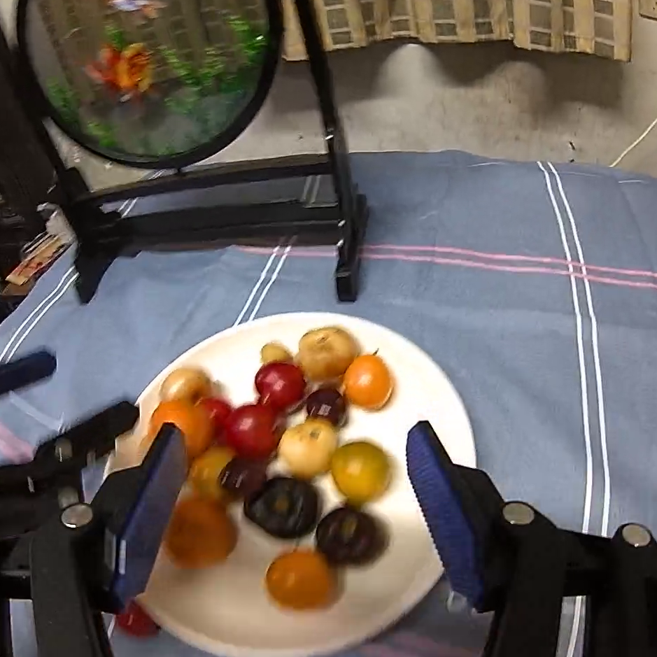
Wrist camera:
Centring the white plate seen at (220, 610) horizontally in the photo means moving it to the right.
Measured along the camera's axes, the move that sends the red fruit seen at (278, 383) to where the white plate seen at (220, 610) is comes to 35 millimetres left, 137 millimetres down and 80 millimetres back.
